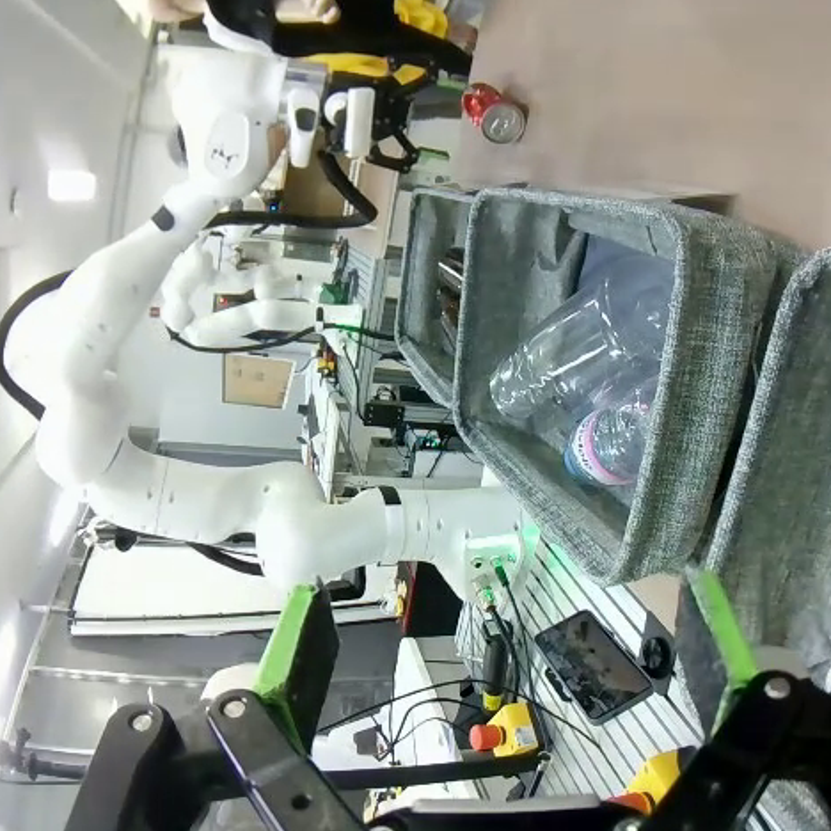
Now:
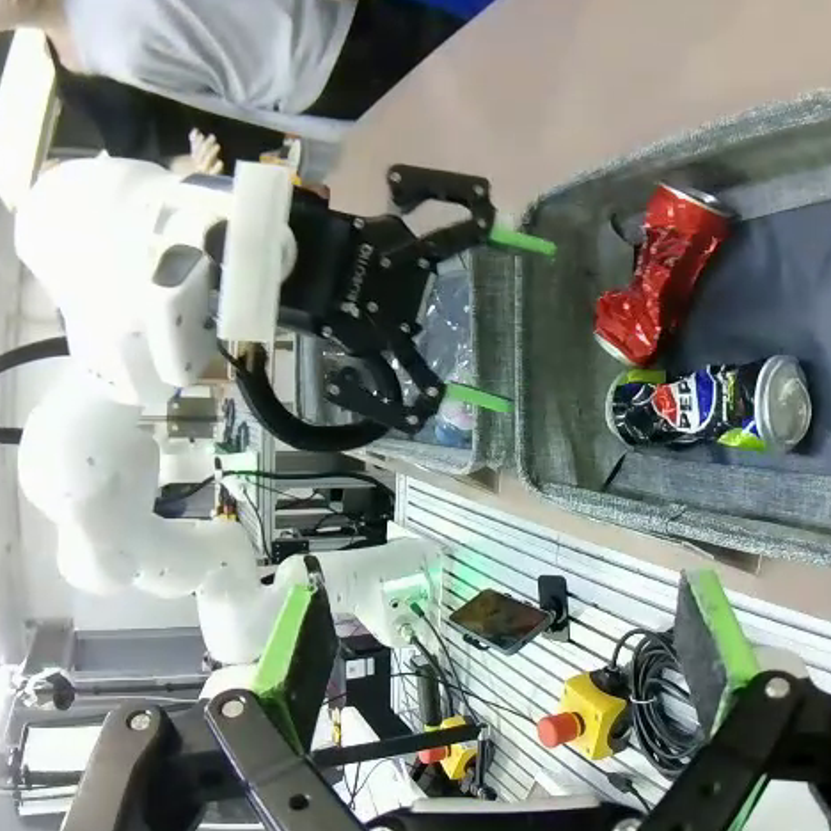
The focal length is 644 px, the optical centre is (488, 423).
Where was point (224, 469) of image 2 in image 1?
[326, 321]
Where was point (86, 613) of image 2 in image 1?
[171, 425]
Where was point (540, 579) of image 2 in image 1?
[651, 615]
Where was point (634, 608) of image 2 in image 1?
hidden
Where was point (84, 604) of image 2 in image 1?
[173, 416]
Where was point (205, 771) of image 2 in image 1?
on the gripper
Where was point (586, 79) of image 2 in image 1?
out of view
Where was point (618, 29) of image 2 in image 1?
out of view
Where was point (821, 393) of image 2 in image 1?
out of view
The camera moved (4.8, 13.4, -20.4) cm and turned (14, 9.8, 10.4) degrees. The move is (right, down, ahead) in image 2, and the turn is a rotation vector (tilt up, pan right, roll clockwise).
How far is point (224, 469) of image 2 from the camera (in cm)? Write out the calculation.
Match in image 1: (326, 321)
Lens distortion: too large to triangulate
Depth ≈ 233.9 cm
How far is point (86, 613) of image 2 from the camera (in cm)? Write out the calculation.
Match in image 1: (171, 425)
Lens distortion: too large to triangulate
Depth ≈ 479.6 cm
